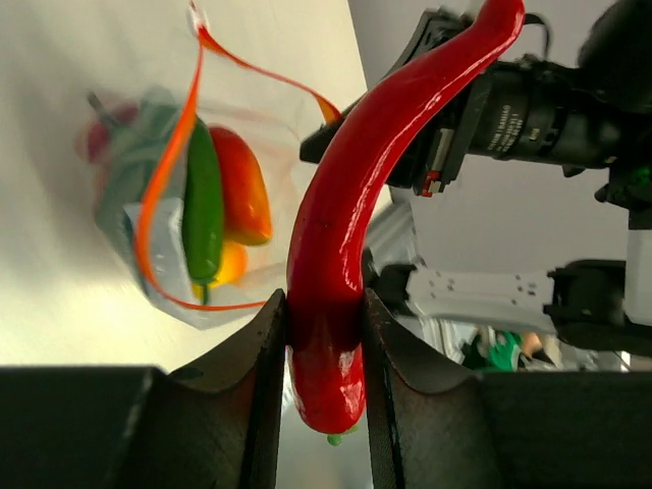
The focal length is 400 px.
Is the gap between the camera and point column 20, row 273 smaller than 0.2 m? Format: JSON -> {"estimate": false}
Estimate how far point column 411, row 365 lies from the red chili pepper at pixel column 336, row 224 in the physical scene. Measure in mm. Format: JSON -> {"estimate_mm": 55}
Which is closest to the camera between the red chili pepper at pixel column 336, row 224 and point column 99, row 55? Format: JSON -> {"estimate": "red chili pepper at pixel column 336, row 224"}
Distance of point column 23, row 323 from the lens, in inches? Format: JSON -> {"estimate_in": 13.1}
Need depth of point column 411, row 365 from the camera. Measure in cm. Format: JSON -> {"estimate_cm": 7.8}
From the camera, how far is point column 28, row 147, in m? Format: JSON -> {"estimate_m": 0.325}
